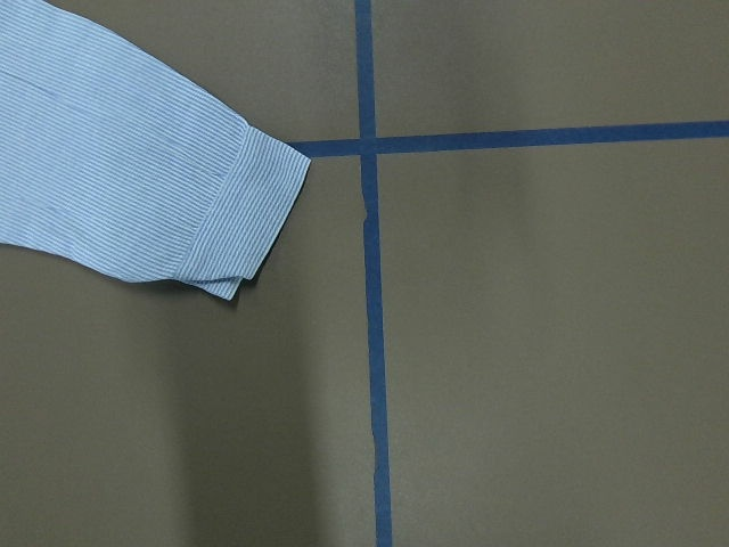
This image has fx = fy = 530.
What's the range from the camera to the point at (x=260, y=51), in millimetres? 325mm
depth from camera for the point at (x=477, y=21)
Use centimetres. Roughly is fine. 32cm
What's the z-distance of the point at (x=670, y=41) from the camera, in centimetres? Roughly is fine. 32cm
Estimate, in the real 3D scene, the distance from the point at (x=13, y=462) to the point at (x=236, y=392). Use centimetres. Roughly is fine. 15cm
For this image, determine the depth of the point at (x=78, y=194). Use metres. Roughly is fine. 0.33m
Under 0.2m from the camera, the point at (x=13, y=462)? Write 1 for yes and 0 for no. 0
